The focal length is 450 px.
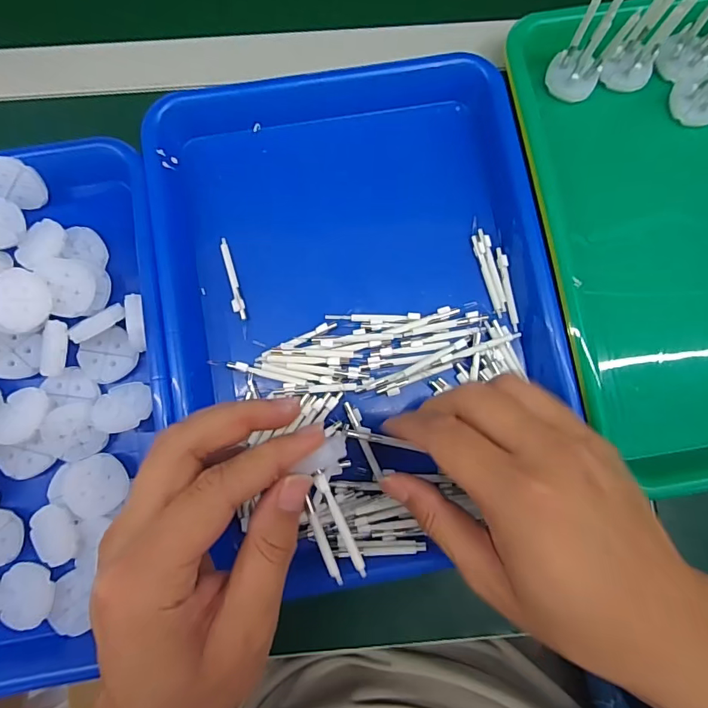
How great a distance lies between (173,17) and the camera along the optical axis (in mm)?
1190

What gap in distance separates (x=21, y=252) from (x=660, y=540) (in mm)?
403

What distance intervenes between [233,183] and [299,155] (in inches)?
2.08

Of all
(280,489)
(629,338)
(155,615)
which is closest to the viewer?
(155,615)

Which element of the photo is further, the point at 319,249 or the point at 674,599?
the point at 319,249

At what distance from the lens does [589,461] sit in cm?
19.6

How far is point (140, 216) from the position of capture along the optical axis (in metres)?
0.292

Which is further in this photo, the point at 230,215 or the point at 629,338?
the point at 629,338

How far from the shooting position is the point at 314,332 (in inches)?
11.88

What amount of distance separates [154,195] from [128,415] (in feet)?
0.471

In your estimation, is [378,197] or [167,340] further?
[378,197]

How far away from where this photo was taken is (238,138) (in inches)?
12.74

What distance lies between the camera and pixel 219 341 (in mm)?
310

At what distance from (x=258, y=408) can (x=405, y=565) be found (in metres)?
0.143

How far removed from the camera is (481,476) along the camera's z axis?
0.193 meters

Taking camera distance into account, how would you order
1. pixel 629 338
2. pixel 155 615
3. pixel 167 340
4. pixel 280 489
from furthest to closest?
pixel 629 338, pixel 167 340, pixel 280 489, pixel 155 615

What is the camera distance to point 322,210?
0.330 metres

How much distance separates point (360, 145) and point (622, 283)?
1.127 ft

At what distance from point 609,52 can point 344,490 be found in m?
0.358

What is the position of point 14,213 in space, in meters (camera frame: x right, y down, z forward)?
(-0.232, -0.096, 0.304)

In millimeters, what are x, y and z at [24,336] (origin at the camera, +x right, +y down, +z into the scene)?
(-219, -12, 296)

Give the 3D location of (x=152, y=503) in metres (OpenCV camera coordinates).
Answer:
(-0.084, 0.063, 0.187)

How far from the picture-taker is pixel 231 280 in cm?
30.8
